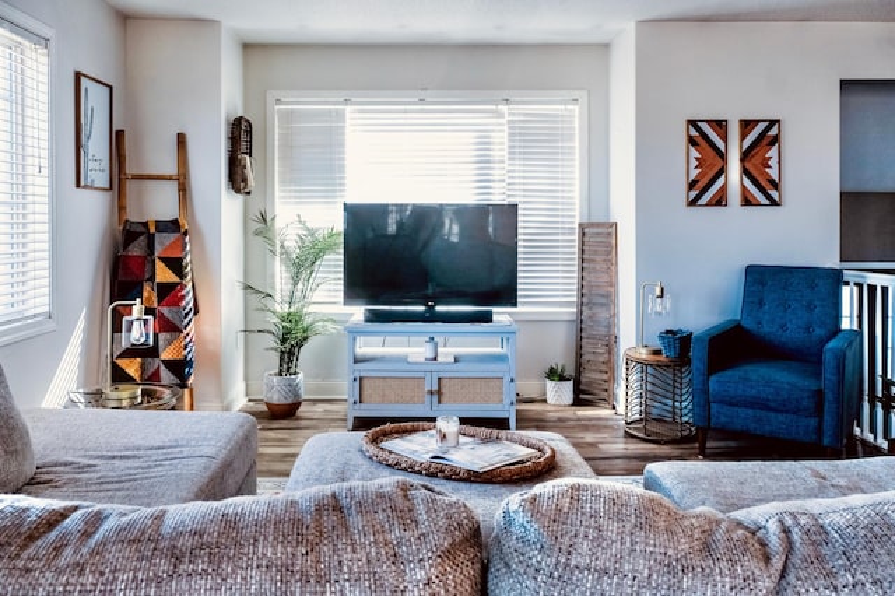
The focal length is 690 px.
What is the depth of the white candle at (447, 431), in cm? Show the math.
Endpoints: (447, 415), (447, 447)
Real span ≈ 10.1 cm
Span in pixels = 447 - 415 = 32 px
Depth = focal length × real span / span in pixels = 690 × 10.1 / 32 = 217.8 cm
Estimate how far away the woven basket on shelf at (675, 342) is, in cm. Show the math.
Endpoints: (657, 338), (691, 338)
Real span ≈ 19.7 cm
Span in pixels = 691 - 657 = 34 px
Depth = focal length × real span / span in pixels = 690 × 19.7 / 34 = 399.8 cm
